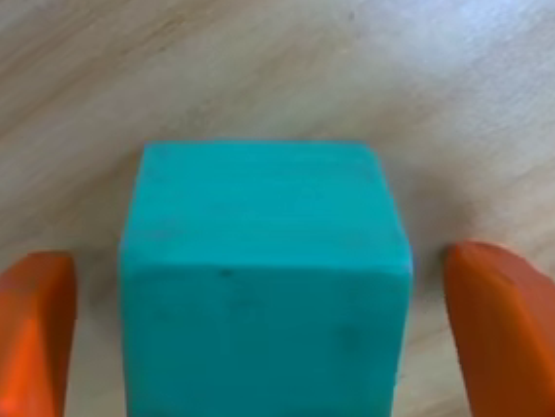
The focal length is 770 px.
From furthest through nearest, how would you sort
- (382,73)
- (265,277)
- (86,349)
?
(86,349) > (382,73) > (265,277)

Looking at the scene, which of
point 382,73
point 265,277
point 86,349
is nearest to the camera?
point 265,277

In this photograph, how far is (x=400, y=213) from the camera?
14.6cm

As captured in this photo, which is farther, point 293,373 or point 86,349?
point 86,349

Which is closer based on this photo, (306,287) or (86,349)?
(306,287)

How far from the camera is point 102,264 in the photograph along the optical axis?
149mm

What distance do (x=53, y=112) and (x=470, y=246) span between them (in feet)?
0.26

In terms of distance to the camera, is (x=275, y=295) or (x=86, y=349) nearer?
(x=275, y=295)

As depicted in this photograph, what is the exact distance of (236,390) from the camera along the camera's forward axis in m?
0.11

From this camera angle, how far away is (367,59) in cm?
13.2

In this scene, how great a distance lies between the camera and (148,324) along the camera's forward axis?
0.10m

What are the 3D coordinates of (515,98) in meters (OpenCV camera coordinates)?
(0.041, -0.019, 0.136)

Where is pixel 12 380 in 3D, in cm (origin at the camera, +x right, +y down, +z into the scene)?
(-3.5, 2.3, 9.8)

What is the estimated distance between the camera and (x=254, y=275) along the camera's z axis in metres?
0.10

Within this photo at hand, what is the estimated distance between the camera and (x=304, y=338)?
4.21 inches

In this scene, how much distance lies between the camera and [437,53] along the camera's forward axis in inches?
5.20

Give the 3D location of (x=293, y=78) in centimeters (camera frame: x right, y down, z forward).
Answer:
(0.2, -2.2, 13.3)

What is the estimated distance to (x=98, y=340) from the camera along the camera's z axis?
157mm

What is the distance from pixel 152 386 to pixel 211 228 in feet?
0.08

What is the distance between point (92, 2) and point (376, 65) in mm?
49

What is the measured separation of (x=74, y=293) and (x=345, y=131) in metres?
0.06

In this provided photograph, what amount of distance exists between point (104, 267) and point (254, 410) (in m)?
0.05
